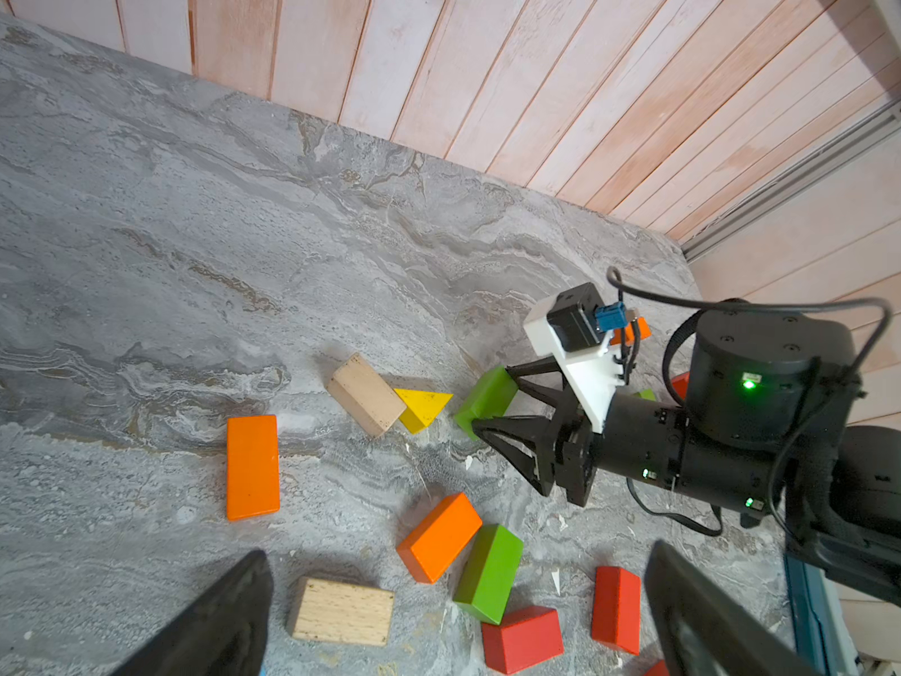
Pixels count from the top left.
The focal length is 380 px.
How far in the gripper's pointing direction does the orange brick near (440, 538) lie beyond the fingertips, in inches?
5.0 inches or so.
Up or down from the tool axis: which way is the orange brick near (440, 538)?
For pointing at the orange brick near (440, 538), the required vertical shift in the end effector's frame is down.
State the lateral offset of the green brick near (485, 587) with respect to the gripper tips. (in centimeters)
Roughly 2.0 centimeters to the right for the green brick near (485, 587).
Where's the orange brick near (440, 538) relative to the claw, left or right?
Left, I think.
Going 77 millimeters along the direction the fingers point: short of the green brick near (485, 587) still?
Yes.
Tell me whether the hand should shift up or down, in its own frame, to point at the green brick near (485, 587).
To aim directly at the green brick near (485, 587), the end effector must shift, in its own frame, down.
